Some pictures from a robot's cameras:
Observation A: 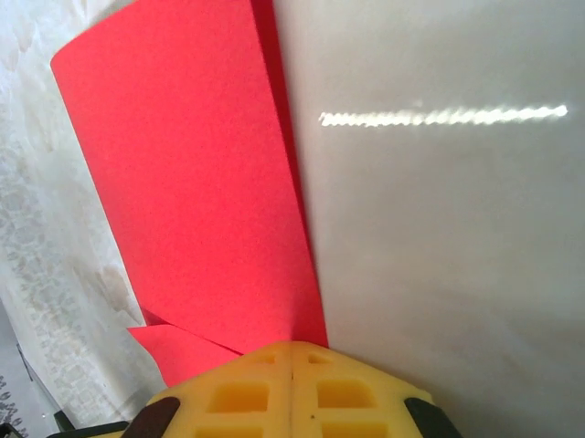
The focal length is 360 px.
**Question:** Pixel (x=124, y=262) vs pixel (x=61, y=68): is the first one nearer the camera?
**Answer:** no

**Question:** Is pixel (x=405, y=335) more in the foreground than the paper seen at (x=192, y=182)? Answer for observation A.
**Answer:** yes

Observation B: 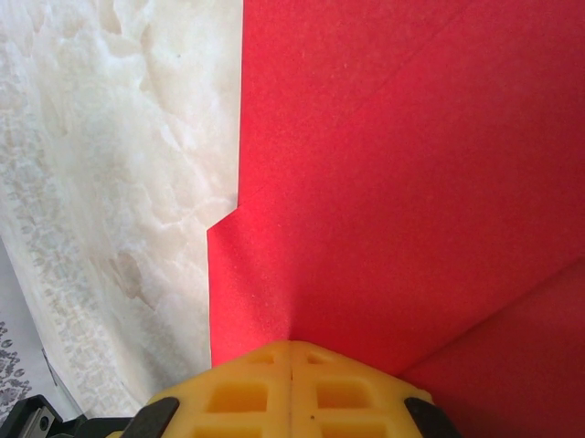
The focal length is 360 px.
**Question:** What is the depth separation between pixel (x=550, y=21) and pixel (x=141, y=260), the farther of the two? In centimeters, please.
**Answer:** 10.9 centimetres

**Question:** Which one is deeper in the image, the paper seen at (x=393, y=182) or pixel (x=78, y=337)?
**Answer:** pixel (x=78, y=337)

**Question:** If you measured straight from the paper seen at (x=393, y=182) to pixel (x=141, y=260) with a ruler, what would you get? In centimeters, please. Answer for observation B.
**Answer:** 12.2 centimetres

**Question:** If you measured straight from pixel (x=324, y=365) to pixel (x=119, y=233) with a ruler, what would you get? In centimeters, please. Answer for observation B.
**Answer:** 12.0 centimetres

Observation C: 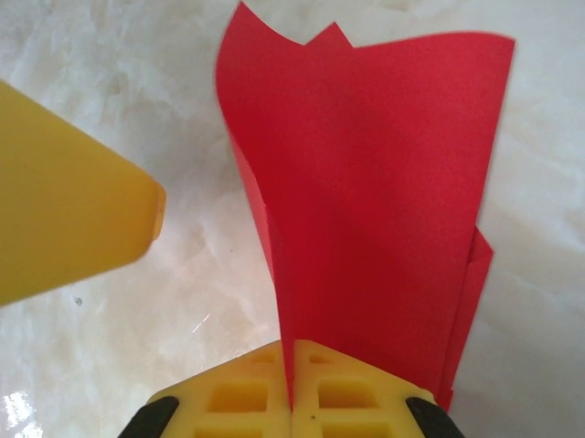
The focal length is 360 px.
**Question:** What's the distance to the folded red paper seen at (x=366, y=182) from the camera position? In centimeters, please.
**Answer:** 10.8 centimetres

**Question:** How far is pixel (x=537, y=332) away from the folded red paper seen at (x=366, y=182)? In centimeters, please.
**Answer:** 5.7 centimetres

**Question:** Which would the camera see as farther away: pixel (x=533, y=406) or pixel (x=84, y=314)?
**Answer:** pixel (x=84, y=314)

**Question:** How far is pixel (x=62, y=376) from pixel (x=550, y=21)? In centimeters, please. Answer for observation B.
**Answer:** 63.3 centimetres

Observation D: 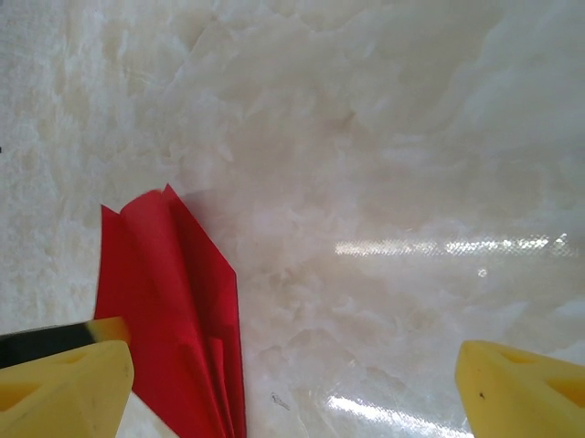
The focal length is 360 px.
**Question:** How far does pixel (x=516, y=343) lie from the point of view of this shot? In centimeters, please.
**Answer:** 12.7 centimetres

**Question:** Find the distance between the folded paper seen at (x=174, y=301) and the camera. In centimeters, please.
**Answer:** 22.5 centimetres

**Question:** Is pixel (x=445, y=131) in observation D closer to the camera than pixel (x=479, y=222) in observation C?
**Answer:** no

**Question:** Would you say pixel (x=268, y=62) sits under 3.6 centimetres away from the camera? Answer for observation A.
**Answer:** no

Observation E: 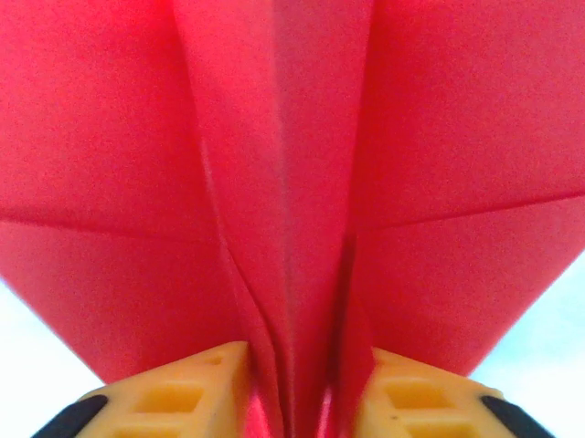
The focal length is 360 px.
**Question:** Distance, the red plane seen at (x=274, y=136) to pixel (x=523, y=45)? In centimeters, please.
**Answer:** 5.9 centimetres

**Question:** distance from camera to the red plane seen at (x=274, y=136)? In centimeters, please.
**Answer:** 6.2 centimetres

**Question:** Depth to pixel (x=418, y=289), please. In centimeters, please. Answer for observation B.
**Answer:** 6.1 centimetres

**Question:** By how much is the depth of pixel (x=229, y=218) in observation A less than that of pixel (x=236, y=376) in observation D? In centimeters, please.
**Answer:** 12.4 centimetres

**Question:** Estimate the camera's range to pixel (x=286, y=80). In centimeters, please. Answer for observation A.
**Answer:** 6.8 centimetres

